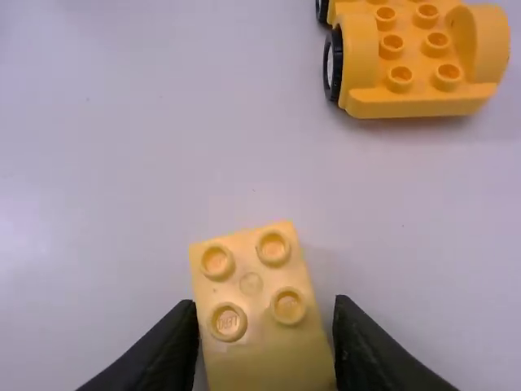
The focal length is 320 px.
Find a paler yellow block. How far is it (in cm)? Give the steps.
Location: (264, 341)
Endpoints: (199, 327), (316, 304)
Apparent span = √((316 - 199)² + (327 - 304)²) = 119 px
True span ≈ 3.1 cm
Distance = focal length · true span / apparent span = 320 · 3.1 / 119 = 8.3 cm
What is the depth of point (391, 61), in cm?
11.6
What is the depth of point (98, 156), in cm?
13.3
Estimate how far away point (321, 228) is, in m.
0.11
